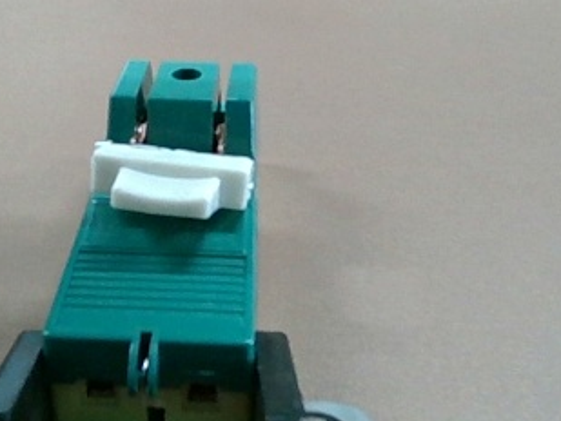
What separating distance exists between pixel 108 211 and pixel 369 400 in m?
0.077

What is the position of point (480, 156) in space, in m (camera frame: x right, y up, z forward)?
(0.075, 0.021, 0.274)

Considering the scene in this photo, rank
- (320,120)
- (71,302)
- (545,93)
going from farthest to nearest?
(545,93) > (320,120) > (71,302)

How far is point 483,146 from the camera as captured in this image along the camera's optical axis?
0.924 feet

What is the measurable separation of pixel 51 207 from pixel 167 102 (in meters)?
0.065

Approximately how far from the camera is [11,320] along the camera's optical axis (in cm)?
18.4

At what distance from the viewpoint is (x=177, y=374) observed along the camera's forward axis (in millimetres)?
144

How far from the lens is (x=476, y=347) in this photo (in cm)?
19.0

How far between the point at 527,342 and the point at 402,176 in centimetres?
8.2

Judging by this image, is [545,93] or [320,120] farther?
[545,93]

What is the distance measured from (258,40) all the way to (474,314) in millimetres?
211

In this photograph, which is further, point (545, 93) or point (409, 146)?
point (545, 93)

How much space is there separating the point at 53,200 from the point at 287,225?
7.8 cm

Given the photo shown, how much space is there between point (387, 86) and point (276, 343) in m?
0.195

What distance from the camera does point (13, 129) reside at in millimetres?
269

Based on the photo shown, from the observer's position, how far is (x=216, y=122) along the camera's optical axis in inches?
7.78

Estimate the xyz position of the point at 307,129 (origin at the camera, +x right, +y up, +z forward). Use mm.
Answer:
(11, 33, 284)

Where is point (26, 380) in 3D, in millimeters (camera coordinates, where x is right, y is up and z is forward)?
(-50, -33, 137)

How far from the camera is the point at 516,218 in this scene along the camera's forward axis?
240mm

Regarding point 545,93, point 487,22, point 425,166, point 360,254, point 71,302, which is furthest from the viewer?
point 487,22

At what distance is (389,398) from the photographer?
0.174 m

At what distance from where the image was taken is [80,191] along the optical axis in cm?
23.6
